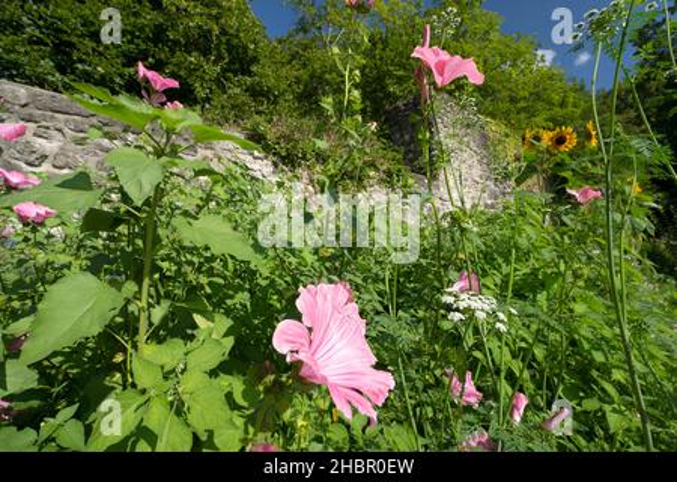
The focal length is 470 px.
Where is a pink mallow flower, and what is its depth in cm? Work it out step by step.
Pixel: (334, 348)
Endpoints: (300, 289), (376, 417)
Apparent size = sqrt((376 - 300)^2 + (417 - 289)^2) = 149 px
Actual size: about 10.0 cm
Distance from the camera = focal length * actual size / apparent size = 470 * 10.0 / 149 = 31.5 cm
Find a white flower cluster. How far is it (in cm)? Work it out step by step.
Pixel: (474, 308)
Endpoints: (443, 298), (515, 314)
Apparent size = sqrt((515 - 443)^2 + (314 - 298)^2) = 74 px
Actual size: about 7.1 cm
Distance from the camera = focal length * actual size / apparent size = 470 * 7.1 / 74 = 45.1 cm
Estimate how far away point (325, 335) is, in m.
0.320
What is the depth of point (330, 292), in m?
0.330
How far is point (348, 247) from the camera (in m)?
0.622
